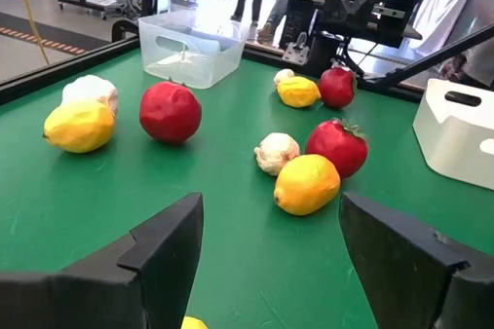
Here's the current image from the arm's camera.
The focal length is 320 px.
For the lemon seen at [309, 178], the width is 7 cm.
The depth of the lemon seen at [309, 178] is 29 cm.
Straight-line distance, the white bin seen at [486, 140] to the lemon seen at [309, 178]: 26 cm.
